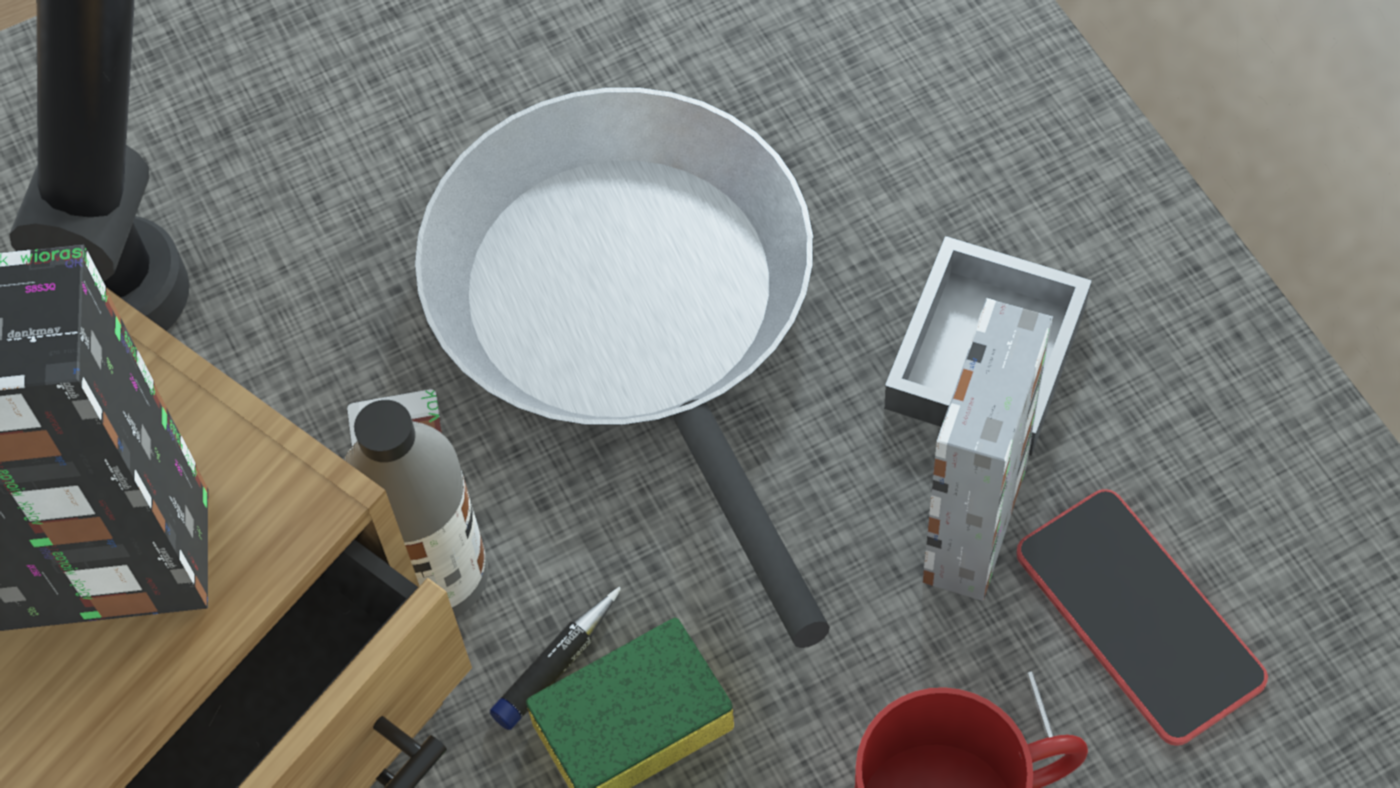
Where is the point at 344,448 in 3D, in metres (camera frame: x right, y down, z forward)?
(-0.213, 0.033, 1.395)

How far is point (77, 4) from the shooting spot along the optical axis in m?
1.139

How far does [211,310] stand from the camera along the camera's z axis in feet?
4.745

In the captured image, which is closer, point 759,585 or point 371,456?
point 371,456

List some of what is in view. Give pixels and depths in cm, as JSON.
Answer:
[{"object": "sponge", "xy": [632, 711], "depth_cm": 126.9}, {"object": "pan", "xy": [626, 280], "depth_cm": 143.9}]

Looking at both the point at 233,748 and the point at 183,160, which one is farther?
the point at 183,160

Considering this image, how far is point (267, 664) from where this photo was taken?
1191 millimetres

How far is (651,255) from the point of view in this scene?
1.447 meters

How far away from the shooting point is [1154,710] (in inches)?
50.59

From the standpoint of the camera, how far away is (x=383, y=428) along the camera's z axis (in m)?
1.192

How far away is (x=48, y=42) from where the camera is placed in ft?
3.875

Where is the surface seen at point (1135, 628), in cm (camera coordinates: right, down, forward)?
(24.5, 13.2, 130.9)

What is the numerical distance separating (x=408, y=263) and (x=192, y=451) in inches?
13.89

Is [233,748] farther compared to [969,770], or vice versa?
[969,770]

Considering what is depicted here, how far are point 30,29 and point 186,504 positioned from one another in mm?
615

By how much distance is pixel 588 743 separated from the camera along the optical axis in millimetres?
1261

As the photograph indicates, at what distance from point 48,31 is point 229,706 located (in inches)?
13.90

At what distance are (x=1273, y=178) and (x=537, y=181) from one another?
21.29 inches
